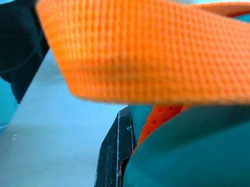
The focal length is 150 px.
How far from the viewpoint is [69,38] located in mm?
57

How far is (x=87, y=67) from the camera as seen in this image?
0.059 m

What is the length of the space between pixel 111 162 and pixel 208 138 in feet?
0.134

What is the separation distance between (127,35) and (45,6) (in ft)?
0.107

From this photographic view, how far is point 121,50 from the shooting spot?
0.056 m

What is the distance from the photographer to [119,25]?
0.055 meters

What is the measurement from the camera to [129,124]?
0.074 metres

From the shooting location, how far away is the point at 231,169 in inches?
2.21

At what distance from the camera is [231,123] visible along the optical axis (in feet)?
0.197

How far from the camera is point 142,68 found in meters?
0.056

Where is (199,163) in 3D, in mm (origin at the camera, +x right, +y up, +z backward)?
(31, -29, -62)

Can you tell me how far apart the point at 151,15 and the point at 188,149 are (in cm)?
5.6

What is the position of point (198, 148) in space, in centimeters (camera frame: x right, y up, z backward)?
(3.1, -2.3, -6.4)

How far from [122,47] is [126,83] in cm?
1.3
